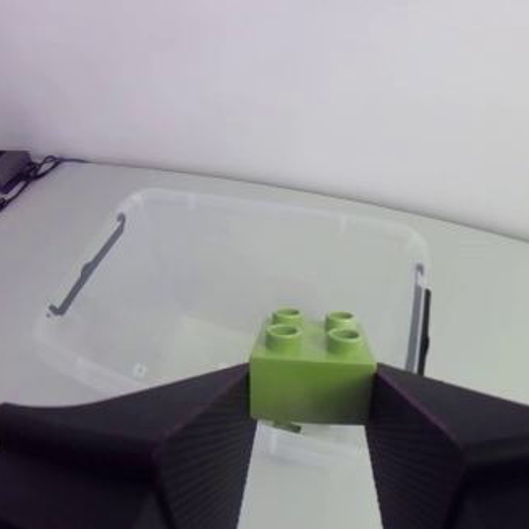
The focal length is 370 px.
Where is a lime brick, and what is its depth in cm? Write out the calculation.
Pixel: (316, 371)
Endpoints: (248, 368), (376, 368)
Size in pixels = 376 - 248 = 128 px
True size ≈ 3.2 cm
Depth = focal length × true size / size in pixels = 370 × 3.2 / 128 = 9.2 cm
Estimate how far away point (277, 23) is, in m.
0.413
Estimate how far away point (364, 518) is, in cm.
29.2
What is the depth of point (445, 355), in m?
0.409
